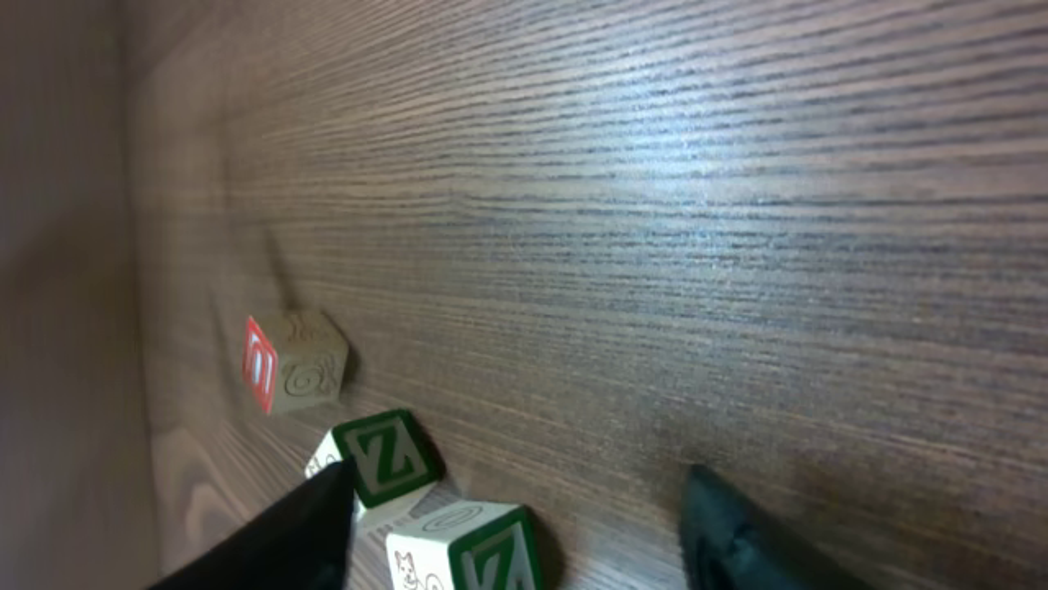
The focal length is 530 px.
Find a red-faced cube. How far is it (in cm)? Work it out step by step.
Position in the image: (297, 349)
Edges: (243, 362), (344, 362)
Size in the image = 344 - 243 = 101 px
Actual size: about 4.2 cm
Distance = focal length * actual size / size in the image = 530 * 4.2 / 101 = 22.0 cm
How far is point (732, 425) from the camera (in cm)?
11.0
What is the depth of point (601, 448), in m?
0.134
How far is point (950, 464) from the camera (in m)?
0.085
